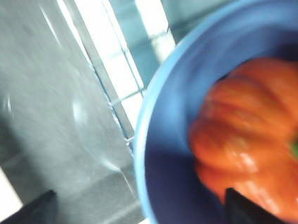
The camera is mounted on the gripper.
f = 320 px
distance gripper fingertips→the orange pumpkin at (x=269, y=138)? approx. 8.6 cm
